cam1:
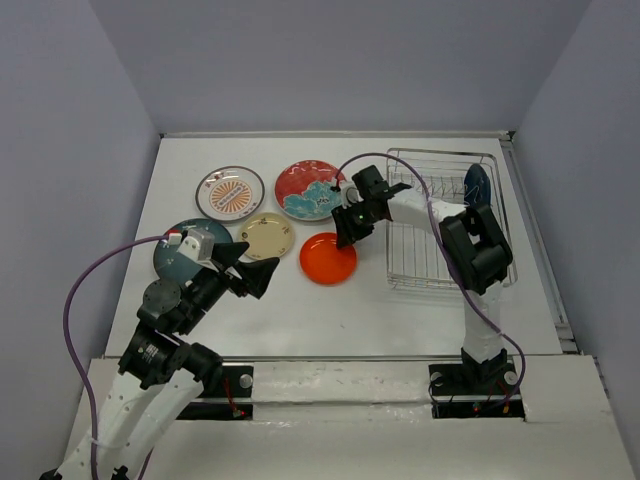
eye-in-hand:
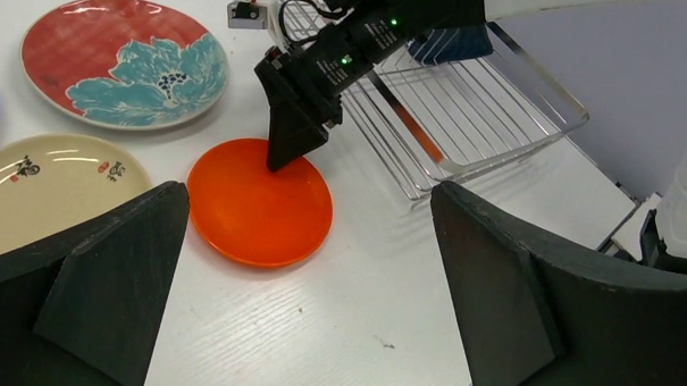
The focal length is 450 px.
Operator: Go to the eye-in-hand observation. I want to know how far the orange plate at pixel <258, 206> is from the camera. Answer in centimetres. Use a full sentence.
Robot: The camera is separated from the orange plate at pixel <258, 206> by 45.7 cm.
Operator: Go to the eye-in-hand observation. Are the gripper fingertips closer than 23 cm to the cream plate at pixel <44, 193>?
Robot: No.
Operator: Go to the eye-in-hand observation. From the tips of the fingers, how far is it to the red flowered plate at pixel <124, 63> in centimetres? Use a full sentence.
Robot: From the fingertips, the distance to the red flowered plate at pixel <124, 63> comes to 43.6 cm.
